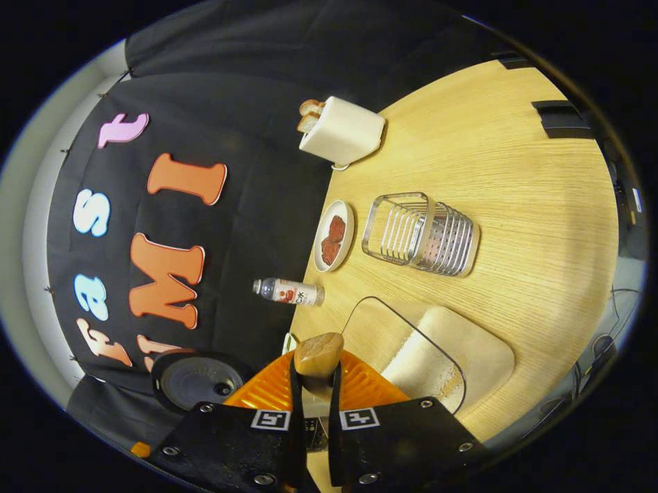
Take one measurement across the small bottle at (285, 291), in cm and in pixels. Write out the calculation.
Actual size ≈ 18.3 cm
Opposite edges: (253, 286), (323, 297)
Size in the image = √((323 − 253)² + (297 − 286)²) = 71 px
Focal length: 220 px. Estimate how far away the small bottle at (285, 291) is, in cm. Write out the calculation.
Depth = focal length × actual size / size in the image = 220 × 18.3 / 71 = 56.7 cm
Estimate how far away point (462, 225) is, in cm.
18.6
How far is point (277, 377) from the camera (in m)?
0.099
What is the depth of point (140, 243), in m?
0.628
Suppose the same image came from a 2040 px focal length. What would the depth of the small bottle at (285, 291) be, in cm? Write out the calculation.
Depth = focal length × actual size / size in the image = 2040 × 18.3 / 71 = 525.8 cm
